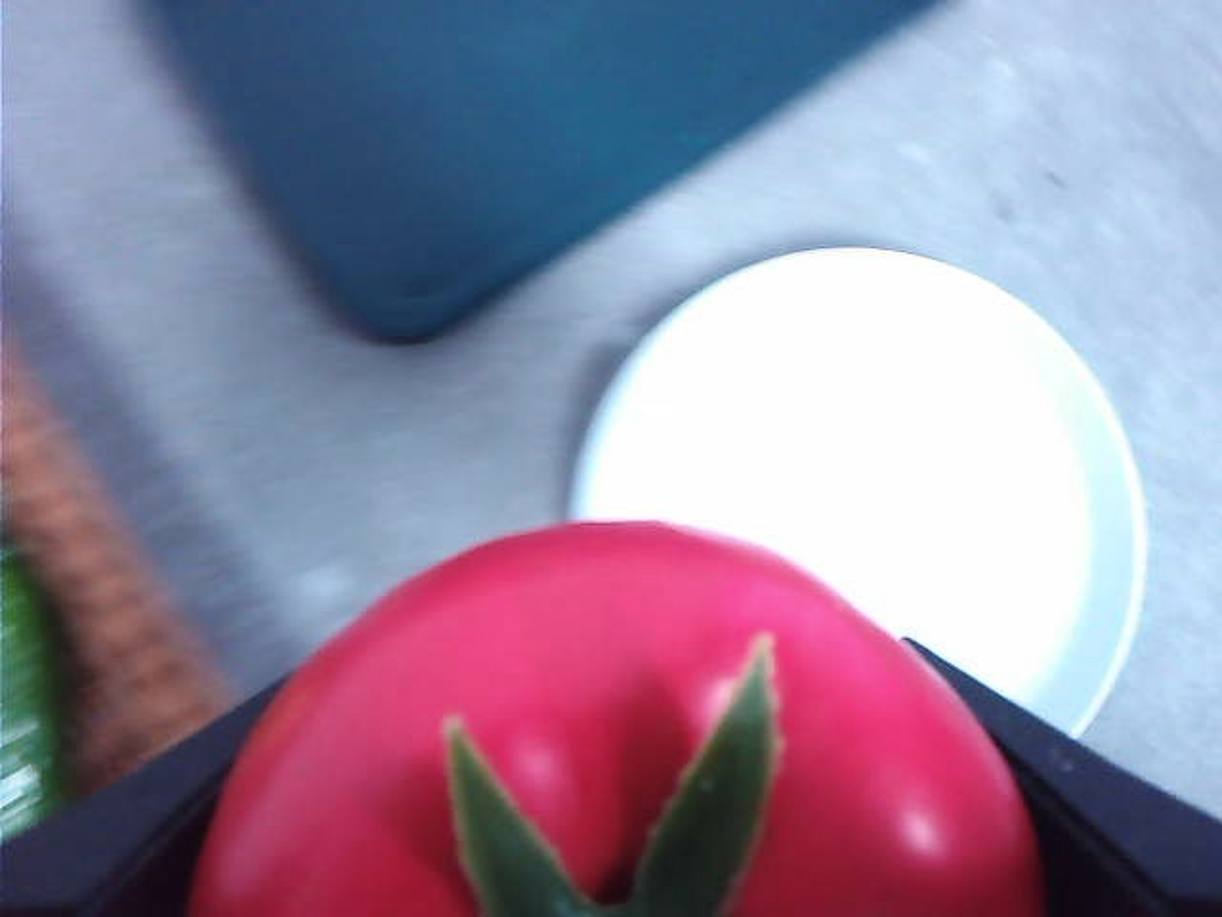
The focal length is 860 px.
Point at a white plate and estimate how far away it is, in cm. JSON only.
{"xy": [879, 459], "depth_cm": 30.1}
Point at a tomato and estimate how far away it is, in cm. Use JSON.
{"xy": [611, 734], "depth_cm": 7.5}
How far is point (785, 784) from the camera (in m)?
0.07
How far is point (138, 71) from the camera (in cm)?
29.4
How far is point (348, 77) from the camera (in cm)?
30.0
